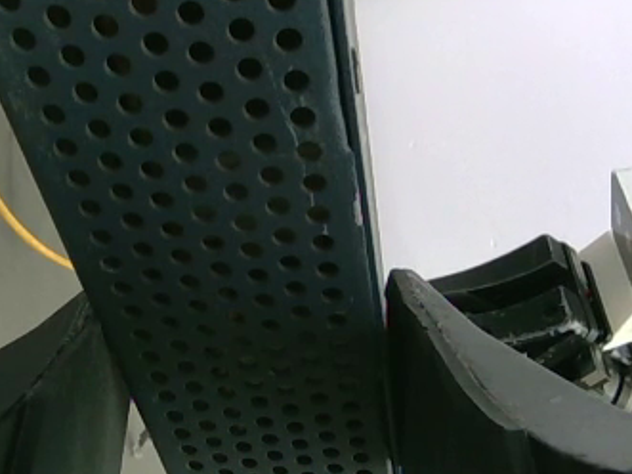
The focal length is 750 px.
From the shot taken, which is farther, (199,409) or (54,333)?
(199,409)

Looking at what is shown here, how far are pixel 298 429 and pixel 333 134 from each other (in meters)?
0.060

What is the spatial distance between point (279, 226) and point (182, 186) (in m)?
0.014

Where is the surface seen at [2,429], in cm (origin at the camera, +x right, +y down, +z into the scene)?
(-3.2, 2.0, 7.5)

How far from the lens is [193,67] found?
84 millimetres

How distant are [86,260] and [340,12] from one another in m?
0.051

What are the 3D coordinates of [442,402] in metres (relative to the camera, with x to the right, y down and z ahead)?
(0.017, 0.022, 0.102)

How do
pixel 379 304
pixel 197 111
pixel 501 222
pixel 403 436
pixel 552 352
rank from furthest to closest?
pixel 501 222
pixel 552 352
pixel 403 436
pixel 379 304
pixel 197 111

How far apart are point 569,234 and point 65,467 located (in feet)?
2.943

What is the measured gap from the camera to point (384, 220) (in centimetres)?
94.6

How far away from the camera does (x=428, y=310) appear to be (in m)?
0.120

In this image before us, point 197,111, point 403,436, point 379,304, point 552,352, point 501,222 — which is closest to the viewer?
point 197,111

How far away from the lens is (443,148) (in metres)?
0.940

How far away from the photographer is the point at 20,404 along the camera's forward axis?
8.2cm

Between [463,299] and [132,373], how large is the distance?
0.909 feet

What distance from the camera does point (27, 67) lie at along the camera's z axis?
0.084m

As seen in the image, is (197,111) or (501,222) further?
(501,222)

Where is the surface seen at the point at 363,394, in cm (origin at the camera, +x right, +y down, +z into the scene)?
(0.7, 2.5, 12.3)

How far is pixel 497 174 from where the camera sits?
3.055ft

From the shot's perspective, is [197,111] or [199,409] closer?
[197,111]

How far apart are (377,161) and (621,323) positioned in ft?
2.000

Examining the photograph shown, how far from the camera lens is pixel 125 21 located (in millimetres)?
80

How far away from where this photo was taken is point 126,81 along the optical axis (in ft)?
0.280
